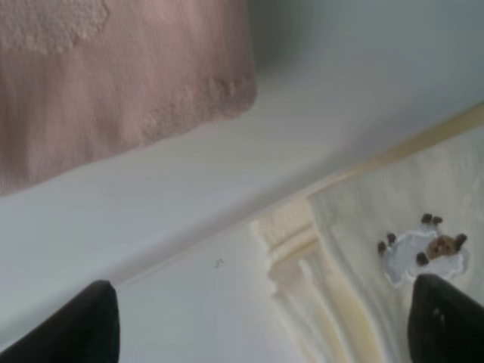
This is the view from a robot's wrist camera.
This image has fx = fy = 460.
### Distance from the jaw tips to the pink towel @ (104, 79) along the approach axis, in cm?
About 3.0 cm.

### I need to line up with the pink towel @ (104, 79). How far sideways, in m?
Estimate: 0.043 m to the left.

